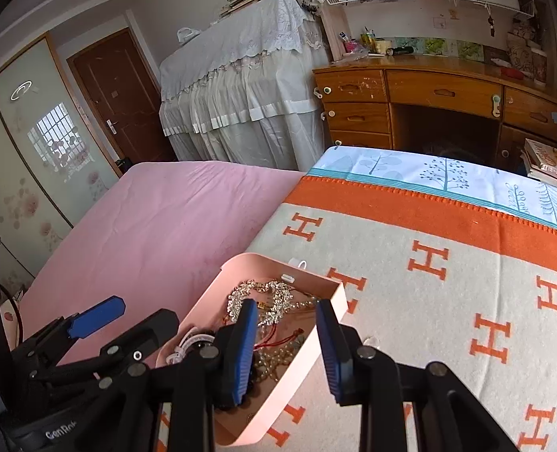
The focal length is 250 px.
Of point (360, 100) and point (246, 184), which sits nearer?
point (246, 184)

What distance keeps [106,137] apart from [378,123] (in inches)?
111.48

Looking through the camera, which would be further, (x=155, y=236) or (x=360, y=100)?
(x=360, y=100)

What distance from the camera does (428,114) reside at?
990mm

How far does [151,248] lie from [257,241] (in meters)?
0.50

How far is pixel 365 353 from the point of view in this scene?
72mm

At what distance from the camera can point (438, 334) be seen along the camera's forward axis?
0.17 metres

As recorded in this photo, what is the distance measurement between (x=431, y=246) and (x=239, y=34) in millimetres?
1471

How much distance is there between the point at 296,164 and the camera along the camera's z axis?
53.29 inches

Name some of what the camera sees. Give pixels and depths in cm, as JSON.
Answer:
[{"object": "pink tray", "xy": [285, 390], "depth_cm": 16.7}]

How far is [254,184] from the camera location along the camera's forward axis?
2.343 ft

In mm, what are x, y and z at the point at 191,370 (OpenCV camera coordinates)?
(-28, 45, 63)

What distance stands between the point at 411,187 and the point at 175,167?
1069mm

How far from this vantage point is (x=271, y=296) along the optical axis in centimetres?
25.9

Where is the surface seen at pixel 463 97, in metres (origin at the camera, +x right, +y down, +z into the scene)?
(0.686, -0.506, 0.627)

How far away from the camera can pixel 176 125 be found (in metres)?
1.81

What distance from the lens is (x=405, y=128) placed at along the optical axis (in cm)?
101.9

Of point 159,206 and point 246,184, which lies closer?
point 246,184
